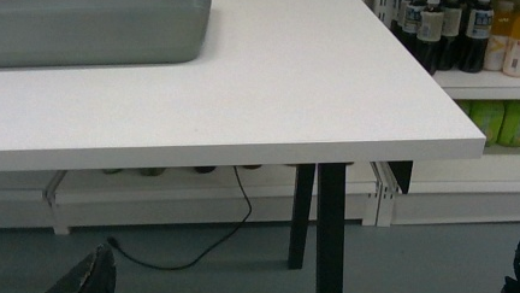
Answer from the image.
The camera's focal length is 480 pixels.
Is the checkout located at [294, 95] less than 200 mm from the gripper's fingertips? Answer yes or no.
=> No.
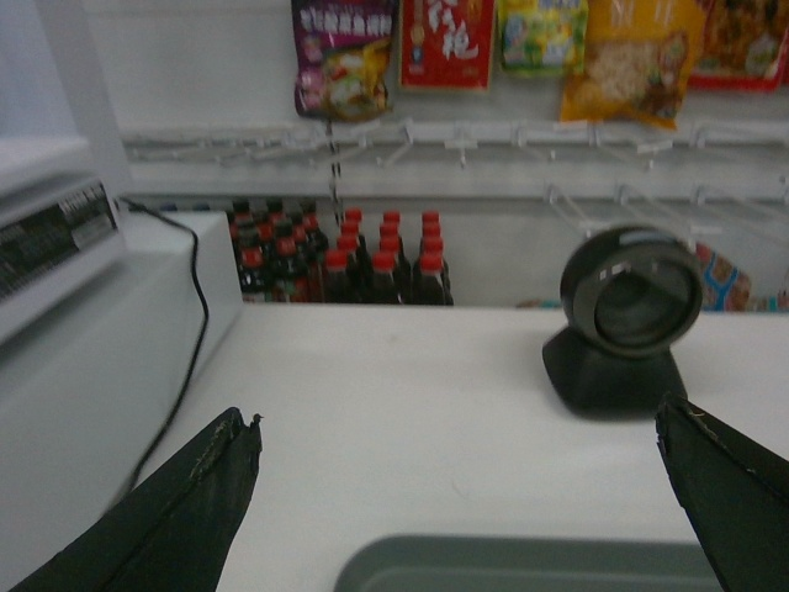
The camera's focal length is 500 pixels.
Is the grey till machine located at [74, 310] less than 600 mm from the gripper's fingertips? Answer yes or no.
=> Yes.
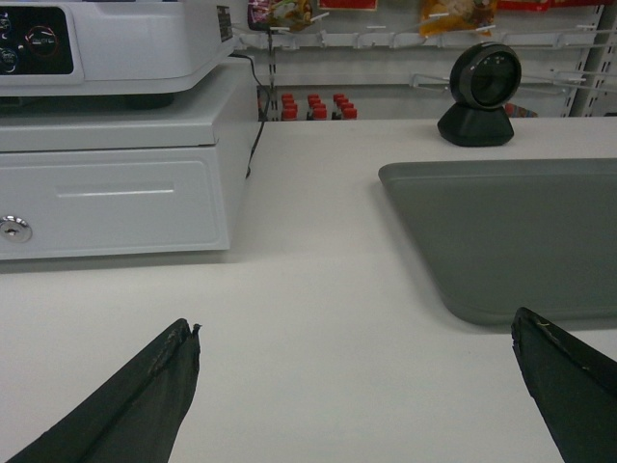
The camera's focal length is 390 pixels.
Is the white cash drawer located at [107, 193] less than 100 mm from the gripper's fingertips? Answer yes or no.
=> No.
